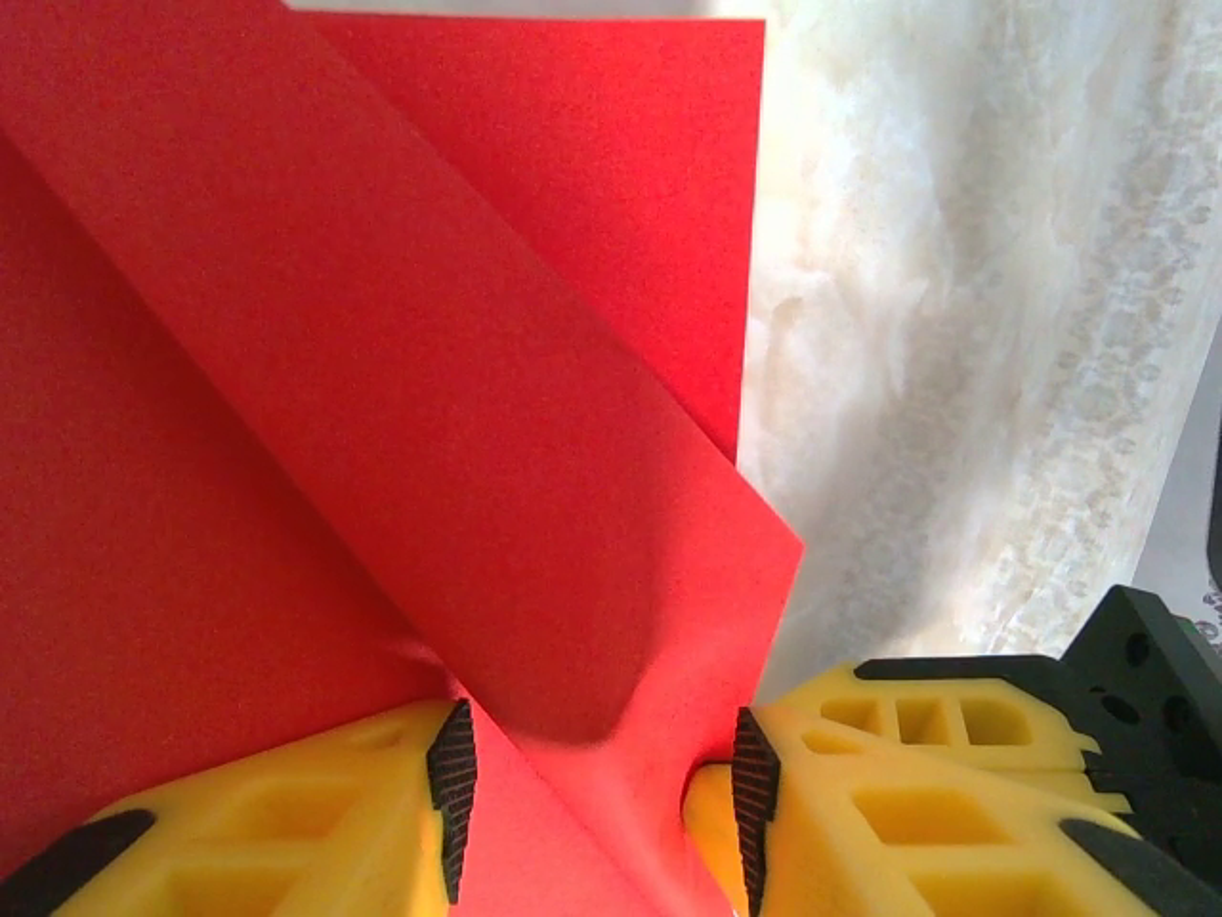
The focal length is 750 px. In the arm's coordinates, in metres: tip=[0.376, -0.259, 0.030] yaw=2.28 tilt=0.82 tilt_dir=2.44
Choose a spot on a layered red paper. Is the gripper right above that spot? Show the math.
Layered red paper: pixel (375, 295)
Going straight down, the gripper lands at: (571, 718)
Offset right in the picture ≈ -0.021 m
Offset up in the picture ≈ 0.055 m
Picture right, in the arm's axes = (cos(yaw), sin(yaw)) = (cos(2.28), sin(2.28)) = (-0.651, 0.759)
Picture up, in the arm's axes = (-sin(yaw), cos(yaw)) = (-0.759, -0.651)
Move = offset right × picture right + offset up × picture up = -0.021 × (-0.651, 0.759) + 0.055 × (-0.759, -0.651) = (-0.028, -0.052) m
New position = tip + move = (0.376, -0.259) + (-0.028, -0.052) = (0.348, -0.311) m
Length of the move = √((-0.028)² + (-0.052)²) = 0.059 m
Lined up (within 0.02 m)? 0.059 ≥ 0.02, so no
